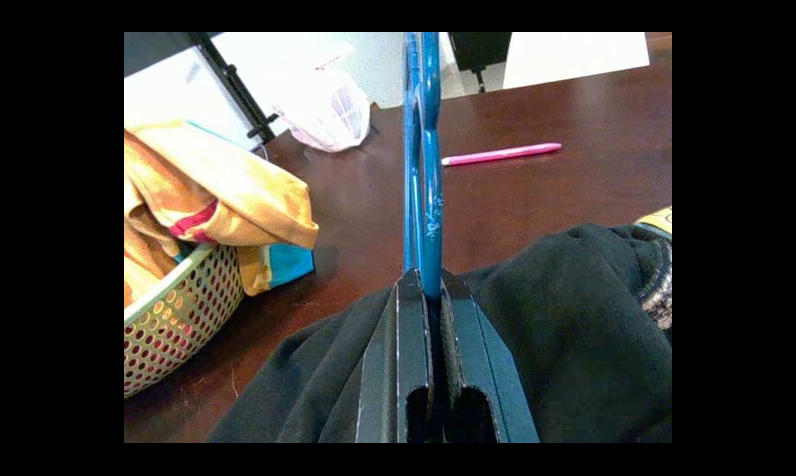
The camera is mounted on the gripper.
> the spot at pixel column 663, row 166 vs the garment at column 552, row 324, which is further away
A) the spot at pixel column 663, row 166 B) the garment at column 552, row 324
A) the spot at pixel column 663, row 166
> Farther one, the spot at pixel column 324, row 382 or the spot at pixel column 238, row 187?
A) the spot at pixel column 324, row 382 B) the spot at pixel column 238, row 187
B) the spot at pixel column 238, row 187
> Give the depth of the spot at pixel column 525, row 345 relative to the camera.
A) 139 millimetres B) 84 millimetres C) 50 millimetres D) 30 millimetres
A) 139 millimetres
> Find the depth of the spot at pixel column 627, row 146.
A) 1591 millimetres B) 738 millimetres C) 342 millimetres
C) 342 millimetres
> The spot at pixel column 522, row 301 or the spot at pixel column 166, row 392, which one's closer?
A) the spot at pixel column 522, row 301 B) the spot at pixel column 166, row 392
A) the spot at pixel column 522, row 301
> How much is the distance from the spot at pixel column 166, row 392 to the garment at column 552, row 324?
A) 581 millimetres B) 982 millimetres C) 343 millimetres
C) 343 millimetres
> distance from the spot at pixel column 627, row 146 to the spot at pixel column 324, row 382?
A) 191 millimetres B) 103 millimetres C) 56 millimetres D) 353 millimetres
D) 353 millimetres
